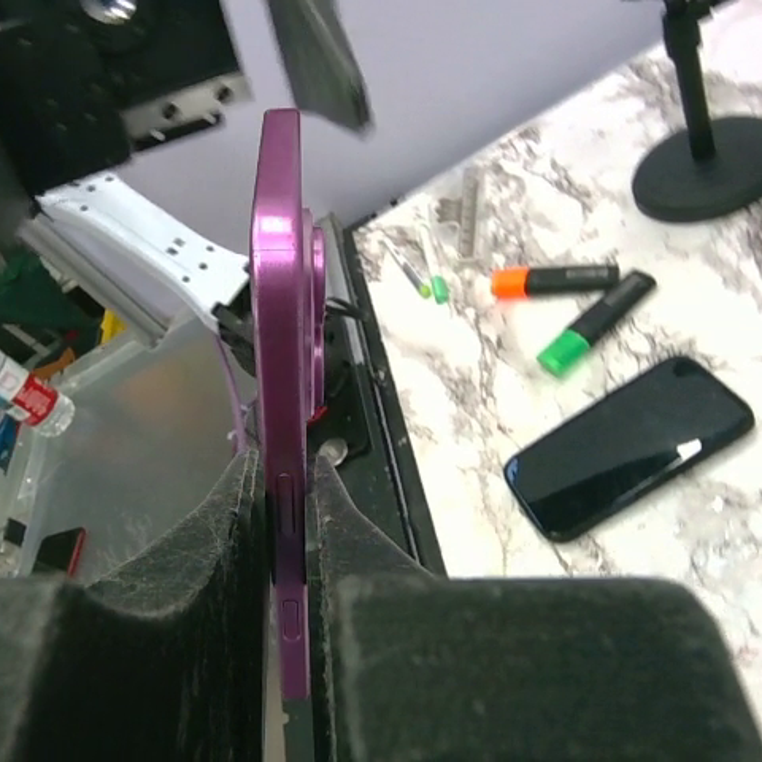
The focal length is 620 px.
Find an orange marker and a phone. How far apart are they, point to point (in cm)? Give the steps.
Orange marker: pixel (515, 281), depth ~ 54.7 cm
Phone: pixel (673, 416), depth ~ 40.5 cm
Offset across the image ~ 12.6 cm
Depth offset = 54.7 - 40.5 = 14.2 cm
Straight-line distance = sqrt(offset across the image**2 + depth offset**2) = sqrt(12.6**2 + 14.2**2) = 19.0 cm
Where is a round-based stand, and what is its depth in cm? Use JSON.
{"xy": [677, 189], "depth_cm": 50.4}
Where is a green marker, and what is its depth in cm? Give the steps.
Location: (605, 313)
Edge pixels: (547, 369), (645, 274)
Size in the image = sqrt((645 - 547)**2 + (369 - 274)**2) = 136 px
Real size ~ 10.7 cm
Distance from the camera = focal length * real size / size in the image = 620 * 10.7 / 136 = 48.8 cm
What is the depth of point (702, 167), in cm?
50.0
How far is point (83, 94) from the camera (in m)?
0.203
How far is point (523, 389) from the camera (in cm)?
49.9
